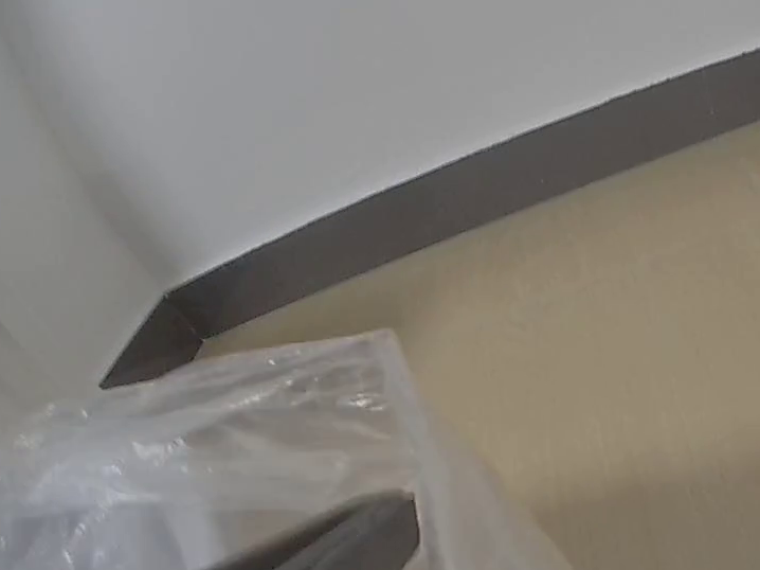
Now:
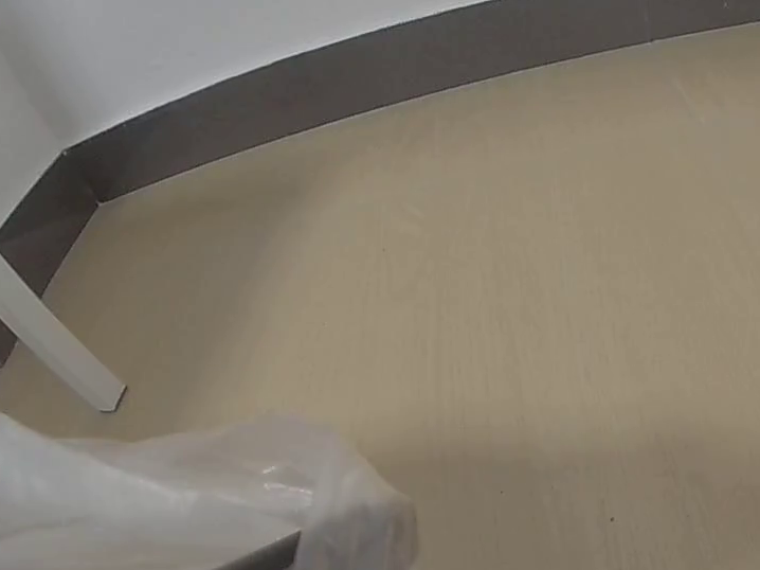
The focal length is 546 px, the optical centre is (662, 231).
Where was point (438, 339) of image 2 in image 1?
[557, 458]
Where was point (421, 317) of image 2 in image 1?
[537, 437]
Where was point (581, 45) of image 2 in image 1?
[654, 147]
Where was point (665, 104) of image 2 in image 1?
[745, 197]
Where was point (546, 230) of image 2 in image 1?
[649, 339]
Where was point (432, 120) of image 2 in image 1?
[521, 238]
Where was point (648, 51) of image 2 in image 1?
[719, 145]
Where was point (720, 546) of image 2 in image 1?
out of view
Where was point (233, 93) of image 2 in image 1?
[326, 228]
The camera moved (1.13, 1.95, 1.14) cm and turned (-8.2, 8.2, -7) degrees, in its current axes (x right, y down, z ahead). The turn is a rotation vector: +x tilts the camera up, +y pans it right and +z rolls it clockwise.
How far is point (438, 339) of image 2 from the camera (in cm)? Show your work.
Match in image 1: (557, 458)
Lens distortion: too large to triangulate
Depth ≈ 35.2 cm
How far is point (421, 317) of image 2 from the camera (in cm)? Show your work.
Match in image 1: (537, 437)
Lens distortion: too large to triangulate
Depth ≈ 36.8 cm
